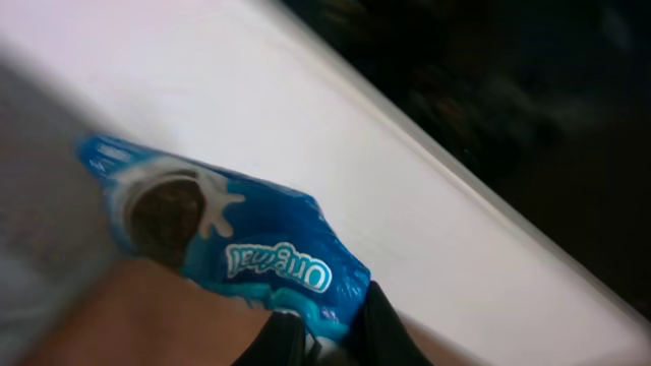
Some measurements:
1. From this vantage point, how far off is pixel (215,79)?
Approximately 0.510 m.
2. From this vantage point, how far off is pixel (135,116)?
Approximately 0.562 m.
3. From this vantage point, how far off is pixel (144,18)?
Approximately 0.464 m.
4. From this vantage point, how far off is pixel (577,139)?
Approximately 0.668 m.
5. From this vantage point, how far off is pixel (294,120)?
Approximately 0.539 m.
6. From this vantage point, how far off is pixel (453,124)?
Approximately 0.686 m.
